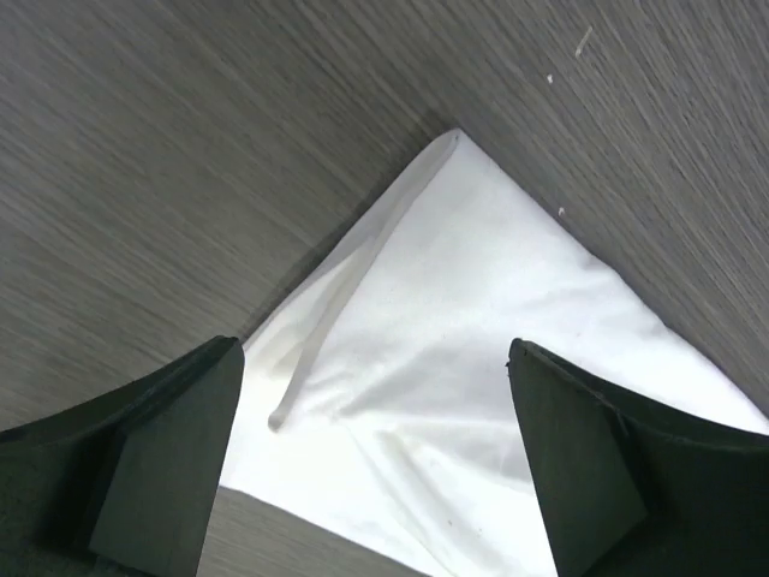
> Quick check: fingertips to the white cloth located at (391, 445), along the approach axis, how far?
0.4 inches ahead.
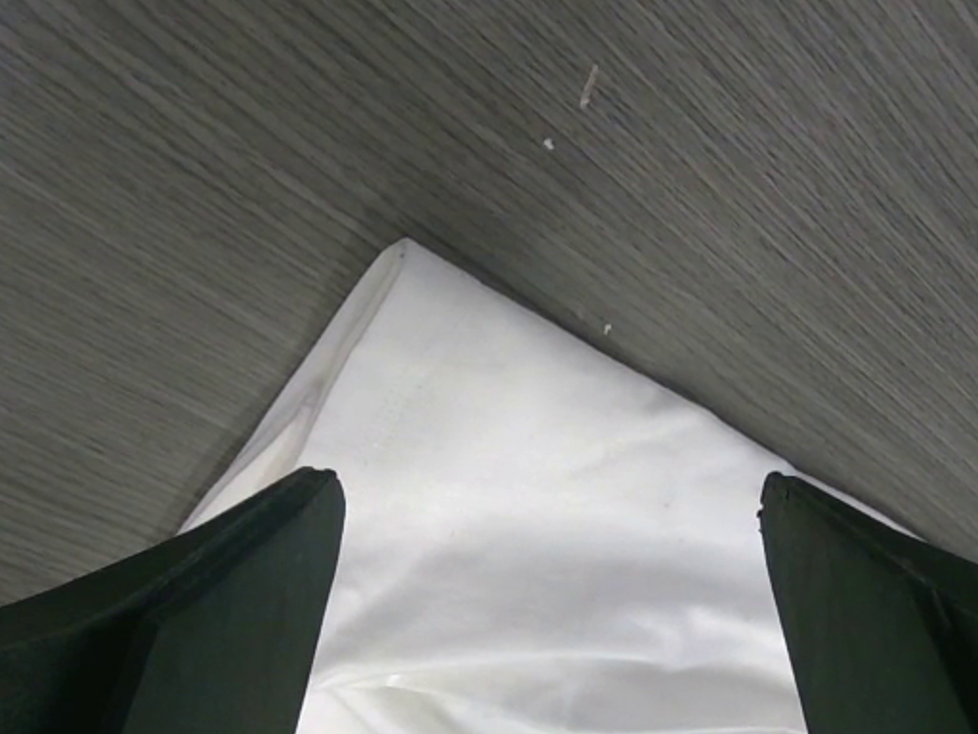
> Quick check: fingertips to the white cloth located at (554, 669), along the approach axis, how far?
0.5 inches ahead.
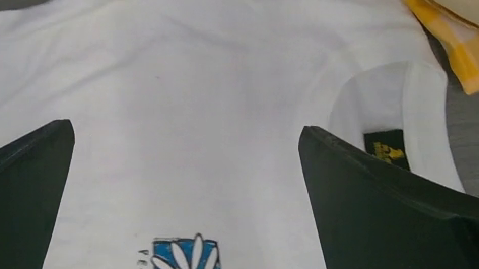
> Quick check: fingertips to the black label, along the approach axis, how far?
3.6 inches ahead.
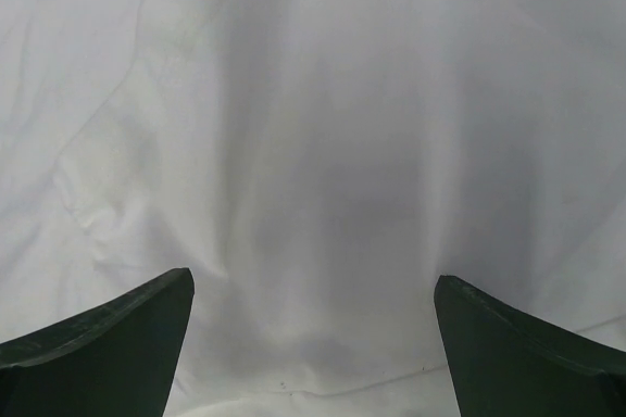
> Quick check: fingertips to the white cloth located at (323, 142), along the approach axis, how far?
1.8 inches ahead.
